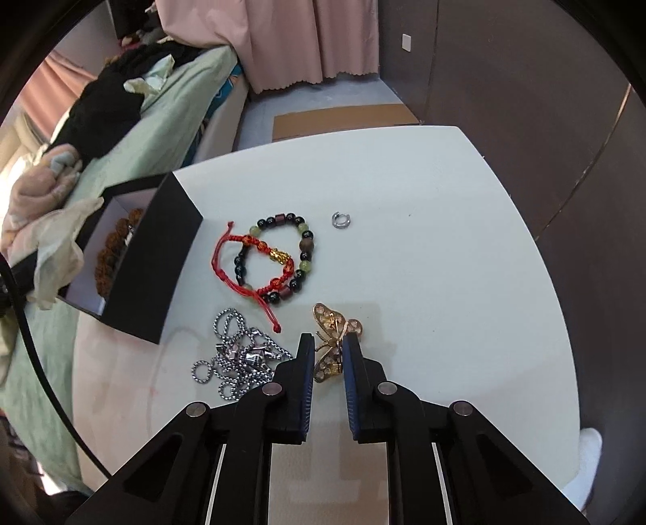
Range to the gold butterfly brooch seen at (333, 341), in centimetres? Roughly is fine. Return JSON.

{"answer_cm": 13}

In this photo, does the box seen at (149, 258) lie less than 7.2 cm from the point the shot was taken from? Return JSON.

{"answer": false}

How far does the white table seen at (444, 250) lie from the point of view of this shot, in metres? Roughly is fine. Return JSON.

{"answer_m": 0.16}

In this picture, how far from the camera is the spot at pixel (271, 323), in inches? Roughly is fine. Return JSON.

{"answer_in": 6}

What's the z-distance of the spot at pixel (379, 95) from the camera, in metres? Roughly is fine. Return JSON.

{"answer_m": 1.09}

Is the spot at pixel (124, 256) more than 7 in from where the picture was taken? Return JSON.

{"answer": false}

